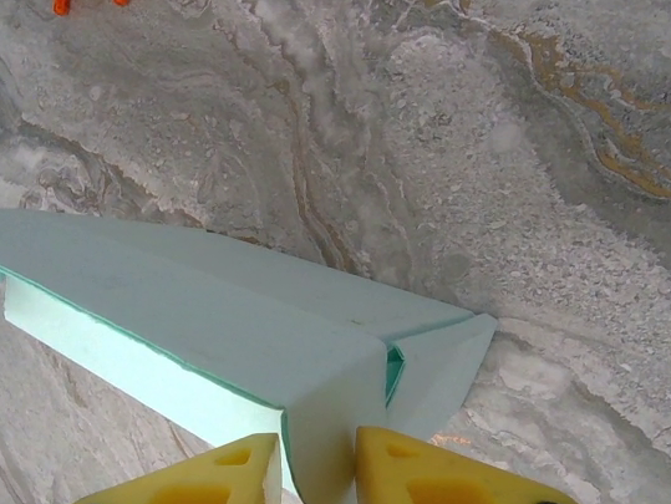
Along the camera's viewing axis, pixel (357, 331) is 0.127 metres out.
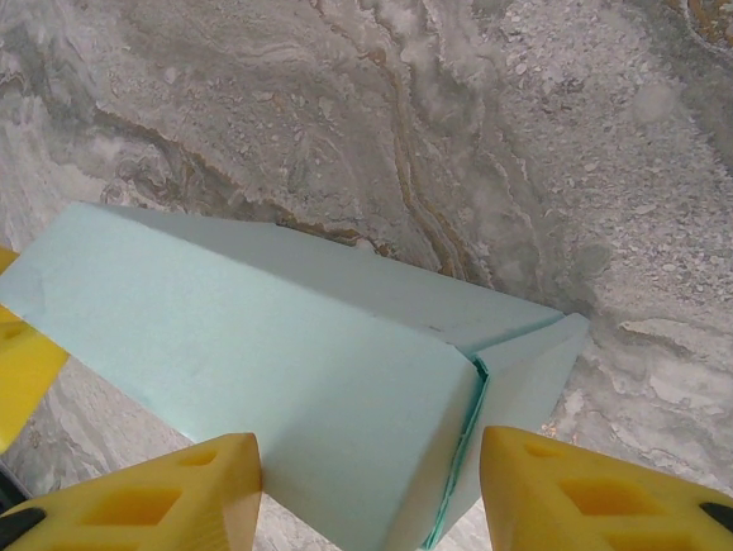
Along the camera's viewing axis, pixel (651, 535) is 0.059 metres out.
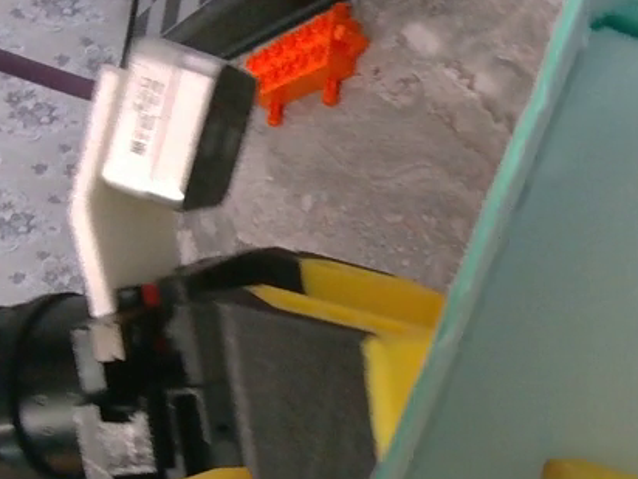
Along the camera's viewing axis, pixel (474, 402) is 0.091 metres out.
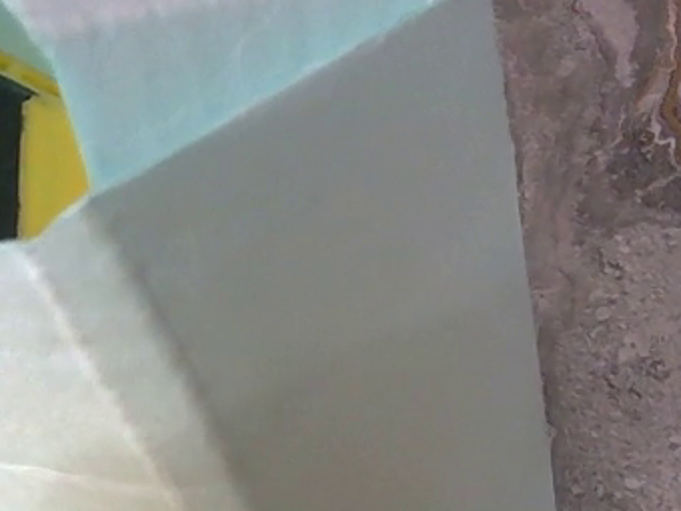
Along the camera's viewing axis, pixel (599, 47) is 0.245 metres out.
